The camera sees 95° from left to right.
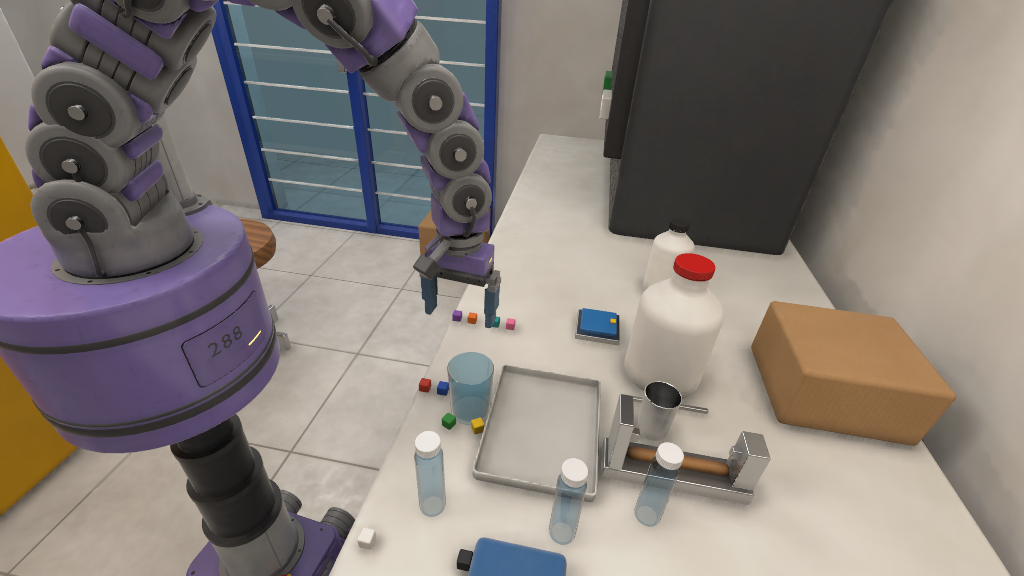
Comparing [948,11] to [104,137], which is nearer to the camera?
[104,137]

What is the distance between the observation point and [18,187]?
1528 millimetres

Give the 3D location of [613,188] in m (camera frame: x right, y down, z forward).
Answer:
(0.376, -0.368, 1.733)

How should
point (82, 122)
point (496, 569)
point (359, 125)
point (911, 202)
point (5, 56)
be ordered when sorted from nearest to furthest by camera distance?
1. point (82, 122)
2. point (496, 569)
3. point (911, 202)
4. point (5, 56)
5. point (359, 125)

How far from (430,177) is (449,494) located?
1.779 feet

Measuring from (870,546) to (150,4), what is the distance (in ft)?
4.03

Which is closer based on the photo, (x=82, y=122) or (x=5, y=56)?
(x=82, y=122)

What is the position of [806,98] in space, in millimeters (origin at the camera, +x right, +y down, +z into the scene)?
(831, -535, 1321)

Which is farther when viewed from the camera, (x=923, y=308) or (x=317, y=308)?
(x=317, y=308)

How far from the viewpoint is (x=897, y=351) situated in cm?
95.9

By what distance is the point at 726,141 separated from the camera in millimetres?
1421

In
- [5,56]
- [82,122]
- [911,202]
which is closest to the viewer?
[82,122]

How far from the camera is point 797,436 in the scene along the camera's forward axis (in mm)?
954

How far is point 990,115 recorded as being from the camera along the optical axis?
3.341 ft

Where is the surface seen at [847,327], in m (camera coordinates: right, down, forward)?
(0.730, 0.086, 1.019)

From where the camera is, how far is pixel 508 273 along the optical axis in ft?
4.62

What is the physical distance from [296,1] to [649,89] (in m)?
1.15

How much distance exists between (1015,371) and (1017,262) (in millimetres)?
211

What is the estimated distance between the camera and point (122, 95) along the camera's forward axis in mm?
538

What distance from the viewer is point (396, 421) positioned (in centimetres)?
204.6

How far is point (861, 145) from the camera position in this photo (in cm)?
148.8

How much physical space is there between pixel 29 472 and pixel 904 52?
3.18m

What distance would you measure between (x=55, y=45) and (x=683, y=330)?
985 millimetres
